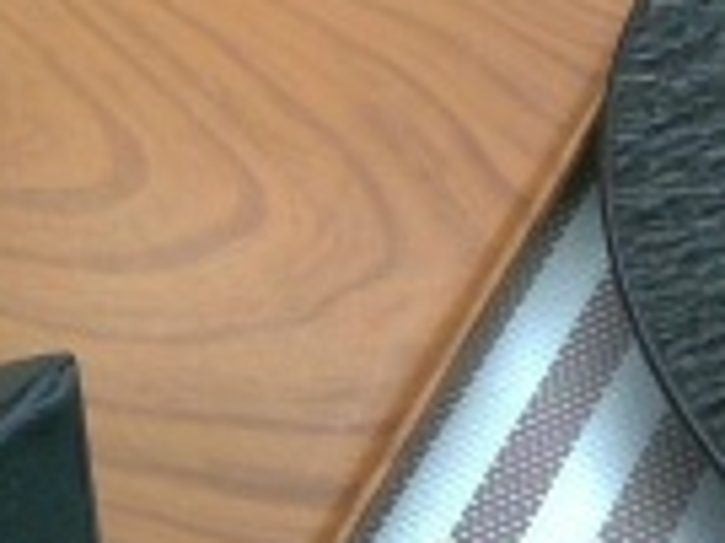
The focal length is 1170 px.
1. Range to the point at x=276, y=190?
The camera is 24.1 cm from the point at x=276, y=190.
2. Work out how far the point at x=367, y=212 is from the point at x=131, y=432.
Roughly 6.1 cm in a straight line.
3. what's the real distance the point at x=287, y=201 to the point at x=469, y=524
It comes to 7.7 cm.
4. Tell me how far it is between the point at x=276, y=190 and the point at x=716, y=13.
Straight line: 9.4 cm.
